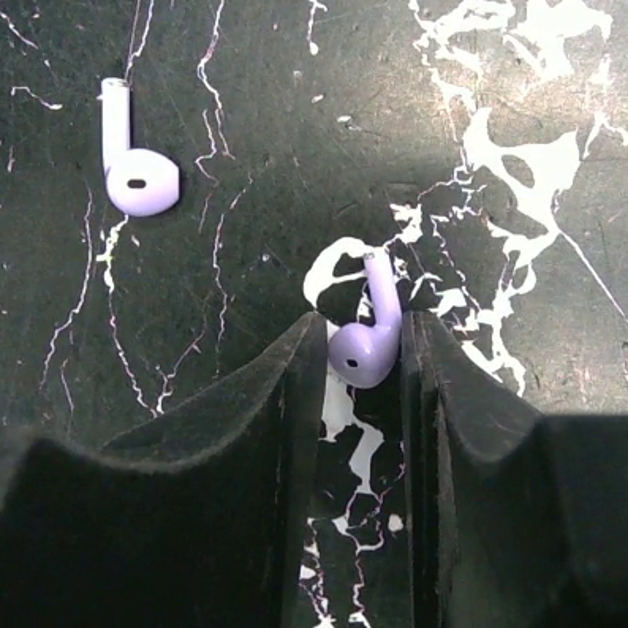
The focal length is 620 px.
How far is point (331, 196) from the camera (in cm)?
15.1
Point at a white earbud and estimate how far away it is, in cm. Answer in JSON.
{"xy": [144, 177], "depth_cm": 14.2}
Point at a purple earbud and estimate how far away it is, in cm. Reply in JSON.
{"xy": [361, 350], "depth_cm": 14.4}
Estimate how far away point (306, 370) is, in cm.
10.9
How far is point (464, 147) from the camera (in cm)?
14.7
